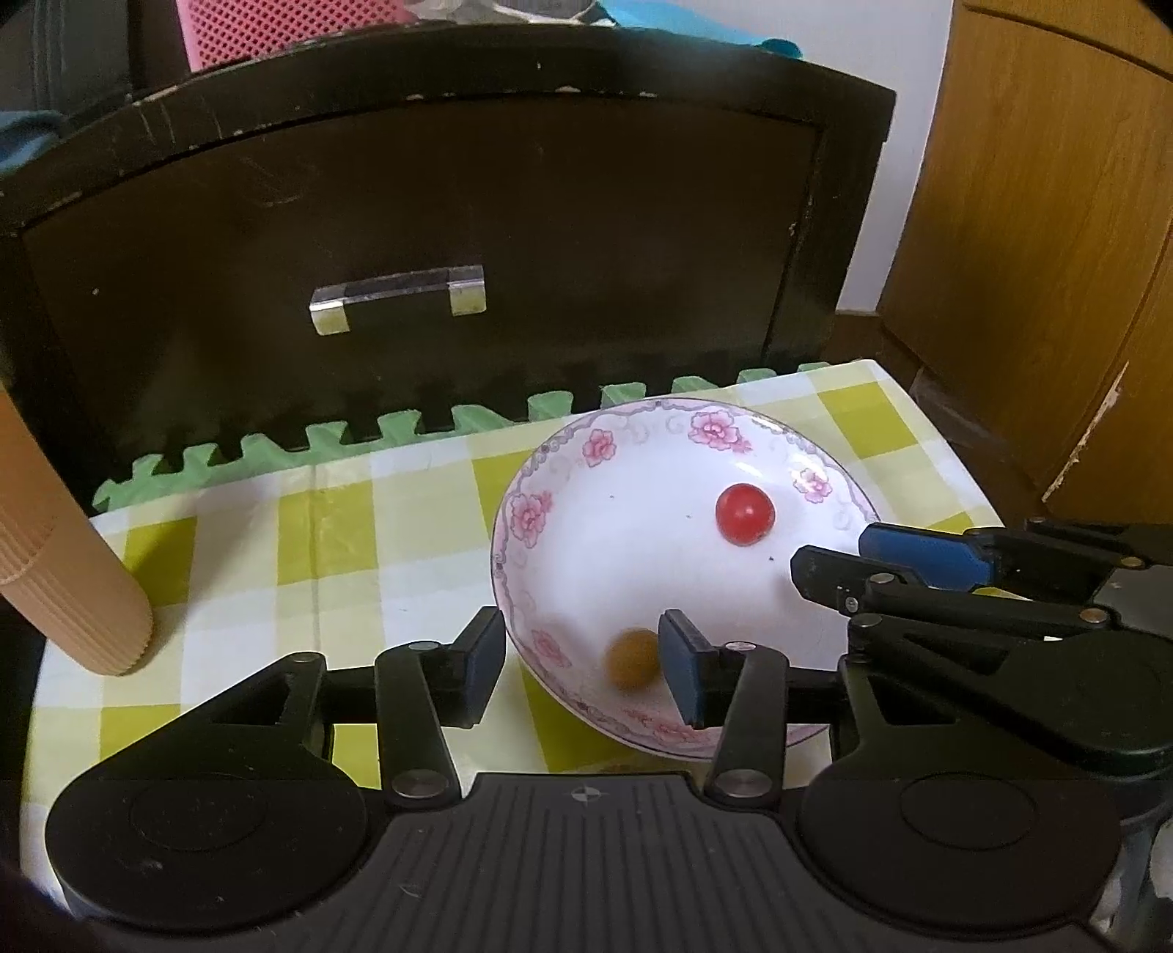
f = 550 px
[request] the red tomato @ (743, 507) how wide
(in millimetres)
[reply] 29
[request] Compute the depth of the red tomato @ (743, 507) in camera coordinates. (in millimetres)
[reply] 255
